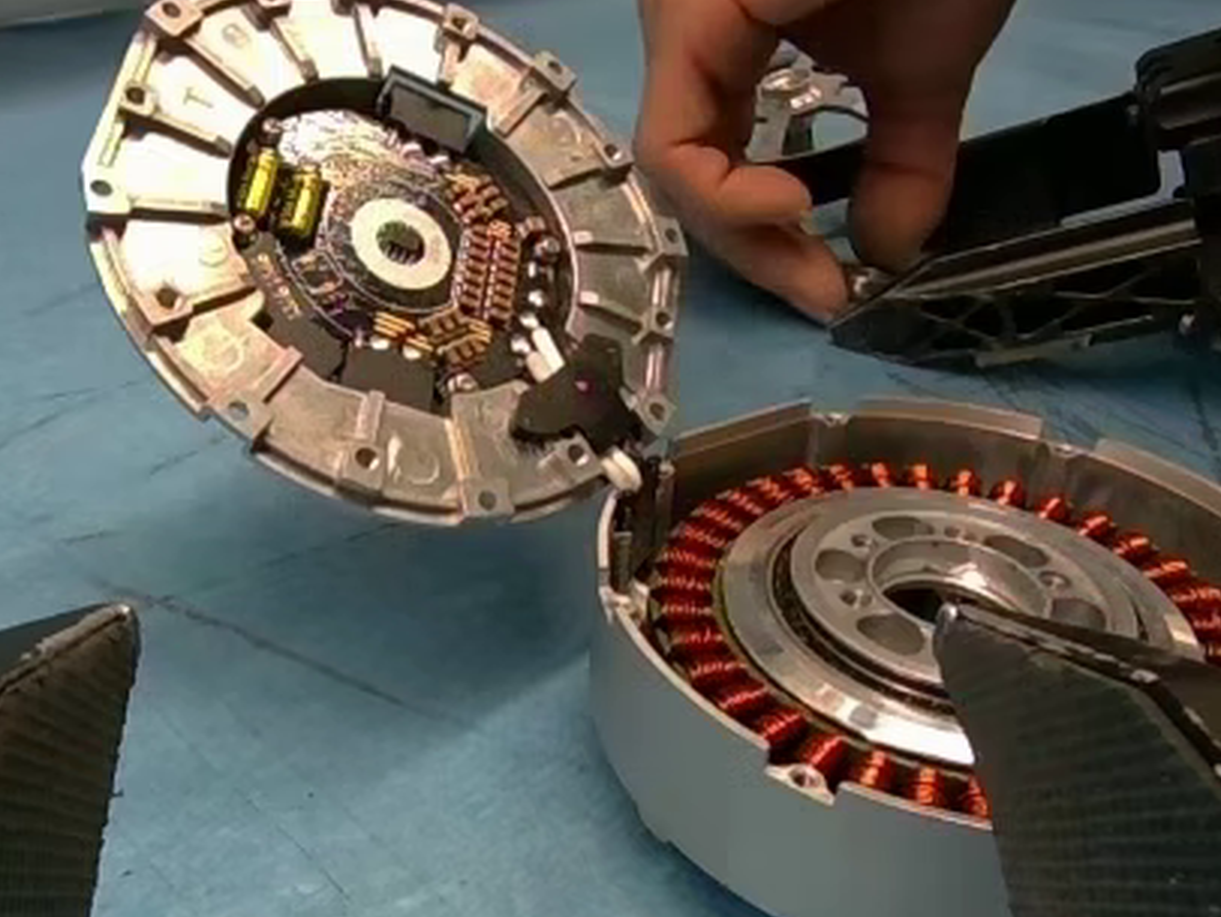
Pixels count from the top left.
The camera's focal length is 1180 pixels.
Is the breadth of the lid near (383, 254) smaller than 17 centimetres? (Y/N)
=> Y
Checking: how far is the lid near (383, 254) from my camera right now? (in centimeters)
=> 17.2 centimetres
